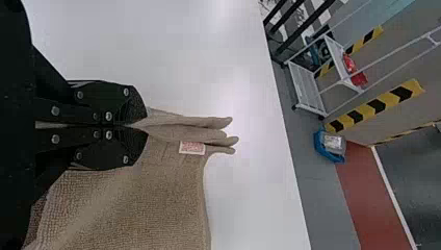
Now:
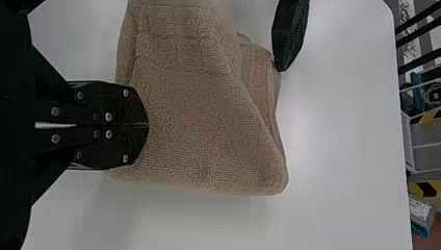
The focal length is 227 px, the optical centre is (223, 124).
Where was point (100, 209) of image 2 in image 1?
out of view
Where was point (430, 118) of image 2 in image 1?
[326, 69]
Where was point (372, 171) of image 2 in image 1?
[248, 90]
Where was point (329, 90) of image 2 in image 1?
[200, 36]
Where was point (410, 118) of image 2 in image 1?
[313, 73]
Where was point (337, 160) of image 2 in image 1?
[215, 86]
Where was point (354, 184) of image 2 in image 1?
[232, 101]
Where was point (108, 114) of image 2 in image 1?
on the gripper
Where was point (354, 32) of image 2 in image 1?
out of view
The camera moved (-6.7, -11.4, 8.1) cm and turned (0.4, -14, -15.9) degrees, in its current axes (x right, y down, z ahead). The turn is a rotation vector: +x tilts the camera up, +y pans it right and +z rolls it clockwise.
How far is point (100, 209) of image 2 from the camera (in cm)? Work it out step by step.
In image 1: out of view, so can't triangulate
Depth ≈ 19.3 cm
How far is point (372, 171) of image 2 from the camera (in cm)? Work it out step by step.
In image 1: (248, 90)
Lens distortion: small
Corrected for the turn = (248, 90) rotated by (-0.4, 14, 15.9) degrees = (315, 106)
Disparity in y = 106 − 171 = -65 px
Pixels from centre = 106 − 124 = -18 px
Depth = (focal length × move down − pixels from centre × move ahead) / disparity = (227 × (-11.4) − (-18) × 8.1) / (-65) = (-2587.8 − (-145.8)) / (-65) = -2442 / (-65) = 37.6 cm
